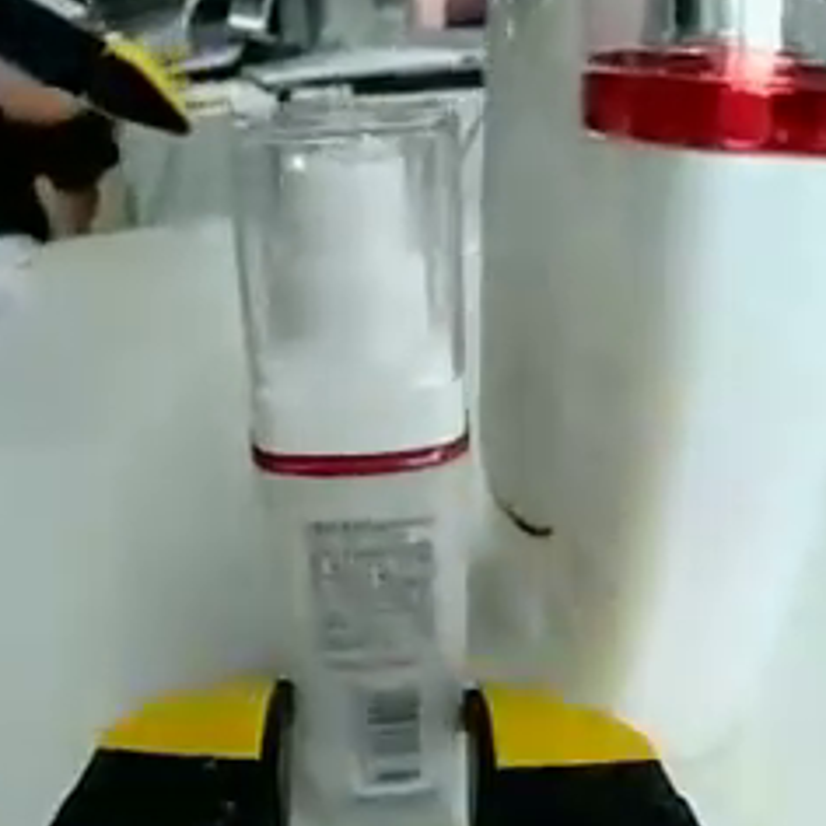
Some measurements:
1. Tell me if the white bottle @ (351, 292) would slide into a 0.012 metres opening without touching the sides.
No.
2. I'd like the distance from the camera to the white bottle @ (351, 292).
Roughly 0.085 metres.
